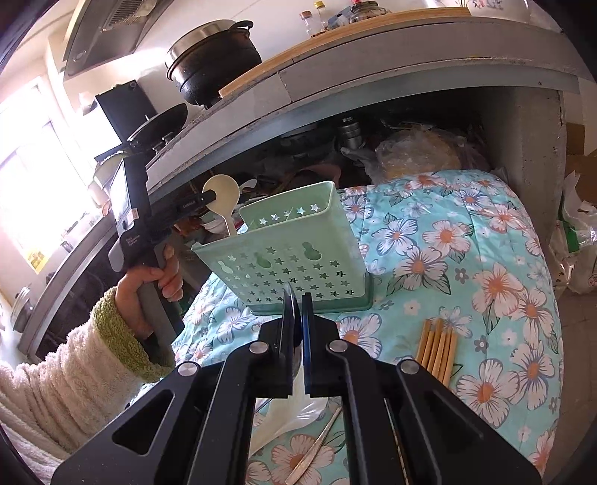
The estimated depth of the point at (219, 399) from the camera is 53 mm.
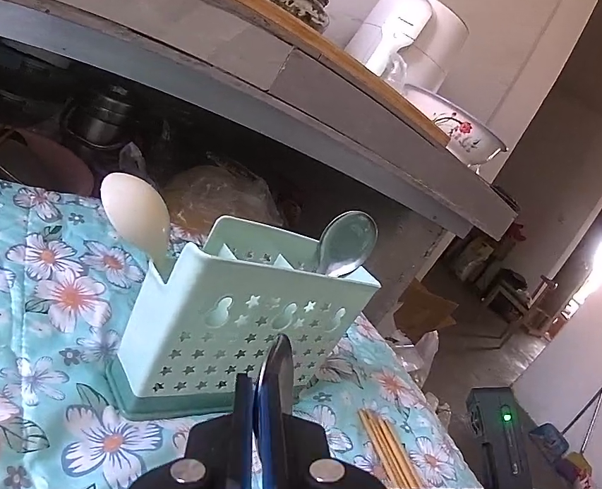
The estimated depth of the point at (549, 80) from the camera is 1499 mm.
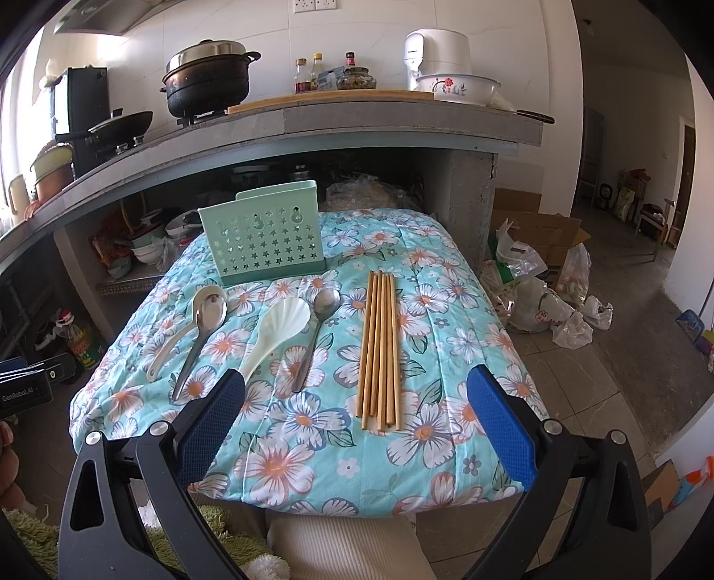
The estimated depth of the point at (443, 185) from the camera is 658 mm.
